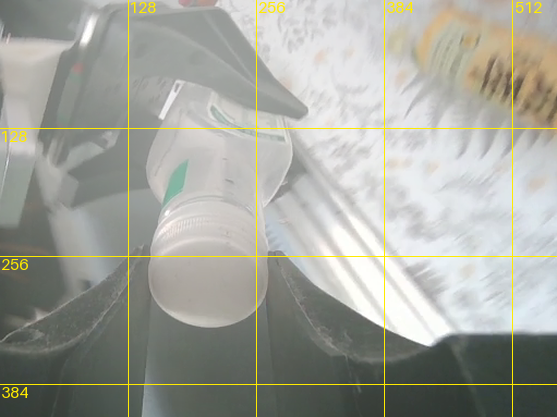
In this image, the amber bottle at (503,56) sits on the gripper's right.
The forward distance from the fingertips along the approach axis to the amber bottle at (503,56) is 23.4 cm.
